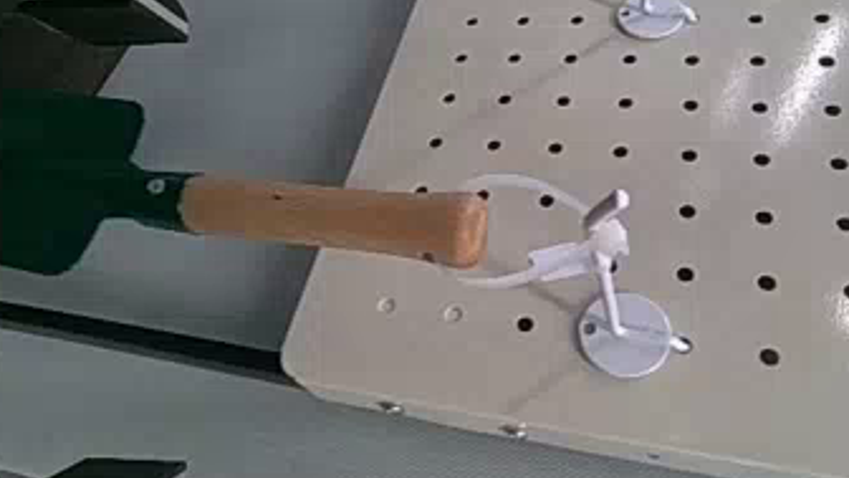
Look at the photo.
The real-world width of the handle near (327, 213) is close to 1.6 cm.
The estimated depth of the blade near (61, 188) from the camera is 16.8 cm.
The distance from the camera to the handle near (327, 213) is 14.6 cm.
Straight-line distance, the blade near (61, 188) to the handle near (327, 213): 9.1 cm.
